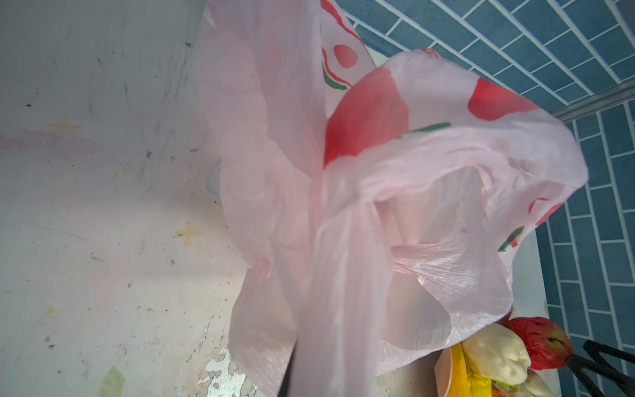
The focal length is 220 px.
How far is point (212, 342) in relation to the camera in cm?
23.4

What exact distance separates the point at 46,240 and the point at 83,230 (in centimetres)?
2.5

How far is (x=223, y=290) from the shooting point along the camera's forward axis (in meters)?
0.245

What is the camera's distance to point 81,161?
208 mm

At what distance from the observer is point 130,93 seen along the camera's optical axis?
0.766 feet

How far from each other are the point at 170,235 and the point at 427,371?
1.355ft

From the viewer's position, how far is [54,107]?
20.5 cm

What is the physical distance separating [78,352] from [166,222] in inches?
4.79

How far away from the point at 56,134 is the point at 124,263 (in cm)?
12.5

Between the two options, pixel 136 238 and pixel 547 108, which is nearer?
pixel 136 238

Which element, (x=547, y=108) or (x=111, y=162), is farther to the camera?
(x=547, y=108)

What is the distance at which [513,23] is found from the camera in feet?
1.285

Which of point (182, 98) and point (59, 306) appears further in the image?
point (182, 98)

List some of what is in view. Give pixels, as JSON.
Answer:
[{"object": "bag", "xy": [343, 205]}]

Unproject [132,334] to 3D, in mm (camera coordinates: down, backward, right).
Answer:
(102, -206, -164)

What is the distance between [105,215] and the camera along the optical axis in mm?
210

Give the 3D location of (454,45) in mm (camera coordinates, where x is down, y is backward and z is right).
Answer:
(-309, -431, 282)

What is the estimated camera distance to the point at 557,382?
567 mm
